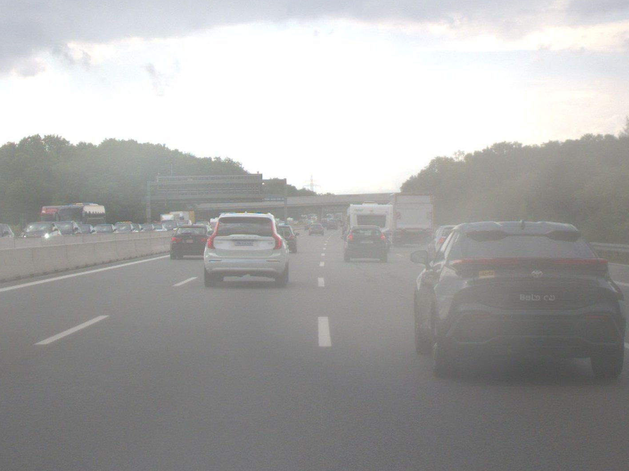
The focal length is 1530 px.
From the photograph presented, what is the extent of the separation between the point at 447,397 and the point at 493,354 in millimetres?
648

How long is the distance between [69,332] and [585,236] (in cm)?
1020

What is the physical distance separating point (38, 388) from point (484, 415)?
14.1 feet

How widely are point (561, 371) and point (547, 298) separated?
0.65 metres

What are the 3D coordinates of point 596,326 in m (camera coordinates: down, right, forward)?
(0.77, 2.40, 13.07)

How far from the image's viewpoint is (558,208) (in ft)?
42.7

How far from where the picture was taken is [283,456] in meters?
10.1

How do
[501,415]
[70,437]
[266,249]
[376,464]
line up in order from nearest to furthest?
1. [376,464]
2. [70,437]
3. [501,415]
4. [266,249]

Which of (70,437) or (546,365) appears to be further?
(546,365)

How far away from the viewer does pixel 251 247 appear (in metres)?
33.8

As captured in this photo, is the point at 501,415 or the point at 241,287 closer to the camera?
the point at 501,415

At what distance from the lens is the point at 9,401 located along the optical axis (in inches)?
507

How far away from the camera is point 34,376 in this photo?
15.1 meters

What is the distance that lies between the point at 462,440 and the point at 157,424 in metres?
2.35

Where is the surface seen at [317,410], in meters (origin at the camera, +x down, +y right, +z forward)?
(1.43, 0.02, 12.60)

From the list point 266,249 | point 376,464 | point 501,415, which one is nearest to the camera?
point 376,464

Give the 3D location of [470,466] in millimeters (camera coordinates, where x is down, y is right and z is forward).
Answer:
(1469, 1000, 9785)

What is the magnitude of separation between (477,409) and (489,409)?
95 mm

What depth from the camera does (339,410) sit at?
41.3 feet

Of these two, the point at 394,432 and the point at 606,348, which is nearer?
the point at 394,432

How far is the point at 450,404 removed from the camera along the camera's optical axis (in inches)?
510

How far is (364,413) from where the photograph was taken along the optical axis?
1255cm

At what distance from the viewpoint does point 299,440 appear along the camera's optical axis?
10.9 meters
